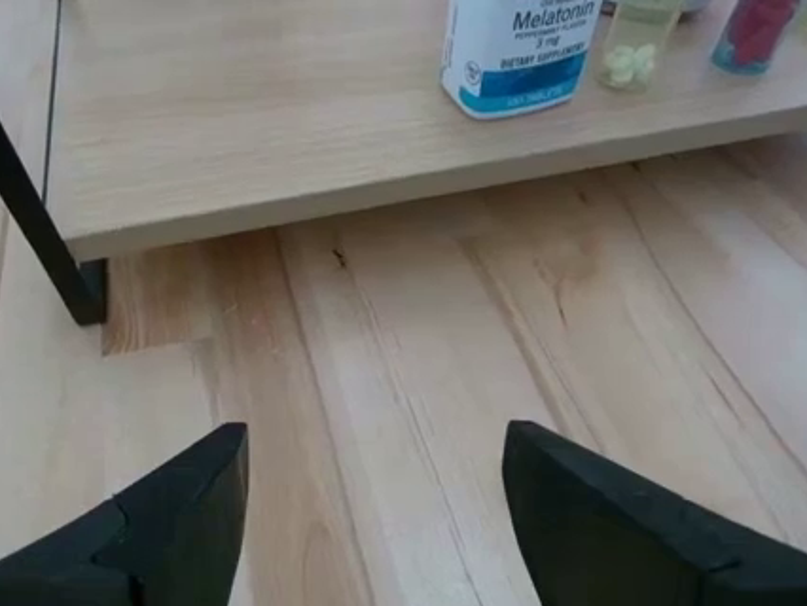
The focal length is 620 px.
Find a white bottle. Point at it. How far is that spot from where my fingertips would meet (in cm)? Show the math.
Where the fingertips would meet: at (390, 449), depth ≈ 10.9 cm
White bottle: at (518, 40), depth ≈ 21.7 cm
Forward = object depth - fingertip depth = 21.7 - 10.9 = 10.8 cm
Right of the fingertips ≈ 5.6 cm
Down from the fingertips ≈ -12.5 cm
Distance = √(forward² + right² + down²) = √(10.8² + 5.6² + (-12.5)²) = 17.4 cm
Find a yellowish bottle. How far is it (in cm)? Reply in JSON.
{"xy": [645, 46], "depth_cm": 24.5}
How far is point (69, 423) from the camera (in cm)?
22.3
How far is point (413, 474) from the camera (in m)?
0.21
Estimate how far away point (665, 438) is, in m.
0.21
